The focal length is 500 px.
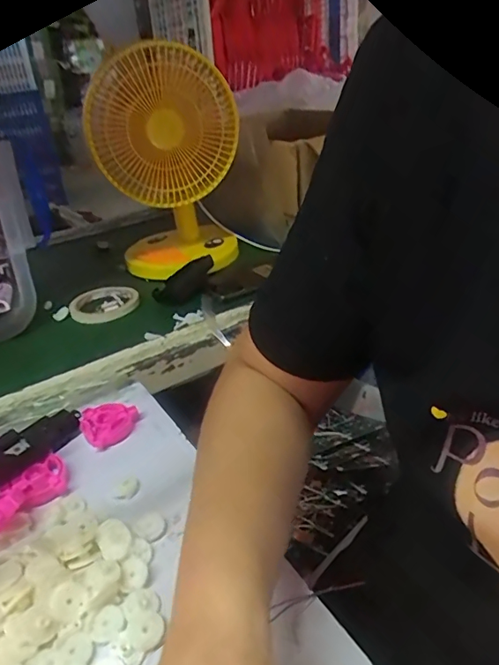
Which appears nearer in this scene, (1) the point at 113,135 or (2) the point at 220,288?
(1) the point at 113,135

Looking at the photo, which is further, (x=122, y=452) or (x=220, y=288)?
(x=220, y=288)

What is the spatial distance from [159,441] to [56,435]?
0.318 feet

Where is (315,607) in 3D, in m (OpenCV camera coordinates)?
(0.043, 0.178, 0.323)

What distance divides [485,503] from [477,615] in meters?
0.194

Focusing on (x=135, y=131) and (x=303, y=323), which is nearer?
(x=303, y=323)

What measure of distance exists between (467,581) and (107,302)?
574 mm

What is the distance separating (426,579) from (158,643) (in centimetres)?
21.4

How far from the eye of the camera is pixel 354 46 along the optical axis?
2.251 meters

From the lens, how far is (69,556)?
0.360 m

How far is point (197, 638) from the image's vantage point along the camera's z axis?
0.657 feet

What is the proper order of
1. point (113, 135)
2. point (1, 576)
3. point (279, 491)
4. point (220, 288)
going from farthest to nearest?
point (220, 288), point (113, 135), point (1, 576), point (279, 491)

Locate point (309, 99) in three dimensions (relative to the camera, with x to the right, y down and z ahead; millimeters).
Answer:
(185, -713, 1521)

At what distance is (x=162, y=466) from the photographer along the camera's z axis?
456 mm

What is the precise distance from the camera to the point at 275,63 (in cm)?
222.3

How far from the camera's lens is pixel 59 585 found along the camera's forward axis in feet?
1.101

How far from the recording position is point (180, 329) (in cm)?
63.9

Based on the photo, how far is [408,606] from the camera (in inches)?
15.24

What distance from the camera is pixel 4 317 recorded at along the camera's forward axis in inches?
26.79

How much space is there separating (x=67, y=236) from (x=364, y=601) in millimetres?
906

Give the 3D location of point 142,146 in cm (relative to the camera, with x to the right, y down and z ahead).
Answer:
(-15.2, -26.4, 70.7)

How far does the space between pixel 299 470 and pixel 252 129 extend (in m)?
0.574

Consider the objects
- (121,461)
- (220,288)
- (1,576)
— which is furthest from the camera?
(220,288)
